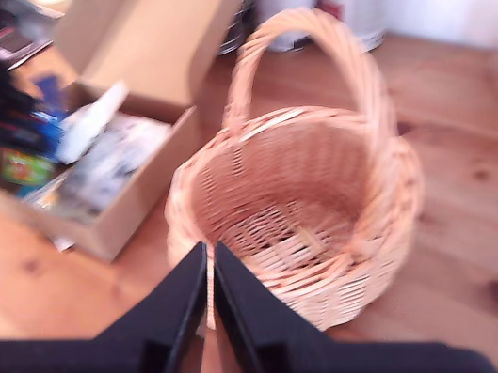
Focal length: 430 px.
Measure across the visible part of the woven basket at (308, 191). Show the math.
Actual size ≈ 17.8 cm
Opposite edges: (223, 125), (412, 224)
Size in the image = √((412 - 223)² + (224 - 125)²) = 213 px
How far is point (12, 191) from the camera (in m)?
0.560
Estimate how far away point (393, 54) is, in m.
0.656
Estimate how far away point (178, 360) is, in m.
0.079
